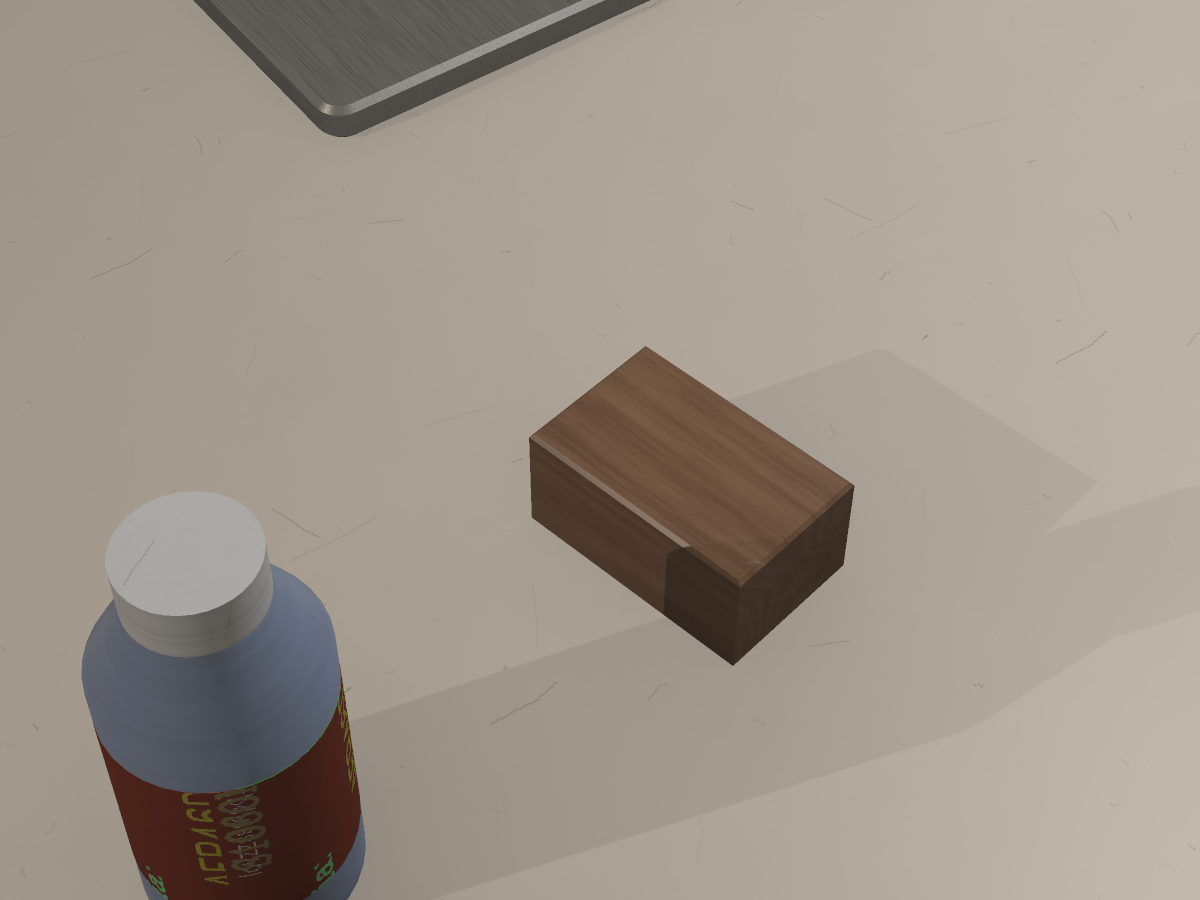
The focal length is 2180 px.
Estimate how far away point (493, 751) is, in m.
0.511
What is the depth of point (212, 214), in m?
0.632
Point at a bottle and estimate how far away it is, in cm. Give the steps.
Position in the image: (222, 711)
Opposite edges: (93, 721), (342, 683)
Apparent span = √((342 − 93)² + (721 − 683)²) = 252 px
True span ≈ 4.9 cm
Depth = focal length × true span / apparent span = 2180 × 4.9 / 252 = 42.4 cm
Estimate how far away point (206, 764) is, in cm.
42.0
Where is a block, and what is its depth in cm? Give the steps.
Position in the image: (689, 503)
Opposite edges: (567, 408), (814, 591)
Apparent span = √((814 − 567)² + (591 − 408)²) = 307 px
True span ≈ 7.6 cm
Depth = focal length × true span / apparent span = 2180 × 7.6 / 307 = 54.0 cm
